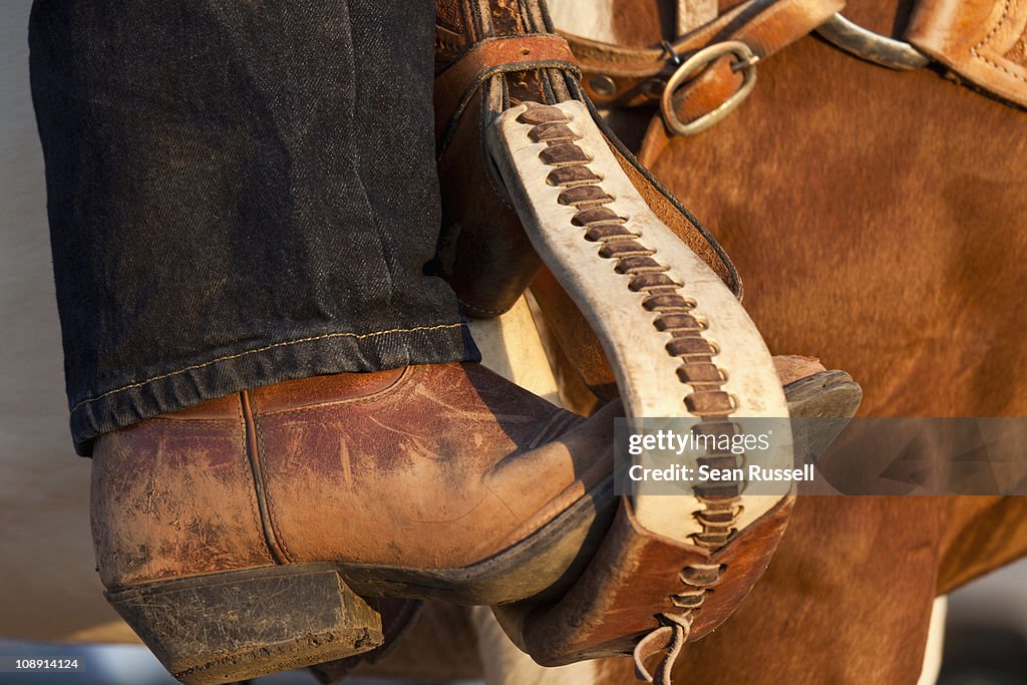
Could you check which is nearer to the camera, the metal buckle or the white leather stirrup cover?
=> The white leather stirrup cover.
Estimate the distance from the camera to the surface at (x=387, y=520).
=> Approximately 23.0 inches.
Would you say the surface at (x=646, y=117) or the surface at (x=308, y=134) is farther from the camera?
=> The surface at (x=646, y=117).
